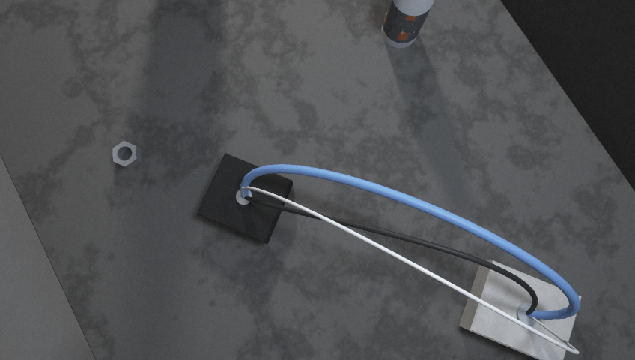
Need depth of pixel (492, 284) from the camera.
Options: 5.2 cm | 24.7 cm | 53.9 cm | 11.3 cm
53.9 cm
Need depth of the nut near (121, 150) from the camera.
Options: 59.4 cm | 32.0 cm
59.4 cm
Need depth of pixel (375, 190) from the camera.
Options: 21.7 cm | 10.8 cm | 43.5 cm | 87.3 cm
43.5 cm
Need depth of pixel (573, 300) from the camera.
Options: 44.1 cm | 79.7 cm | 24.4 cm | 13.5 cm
44.1 cm
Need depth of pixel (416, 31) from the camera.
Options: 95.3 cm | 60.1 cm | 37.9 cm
60.1 cm
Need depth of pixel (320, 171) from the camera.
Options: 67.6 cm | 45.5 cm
45.5 cm
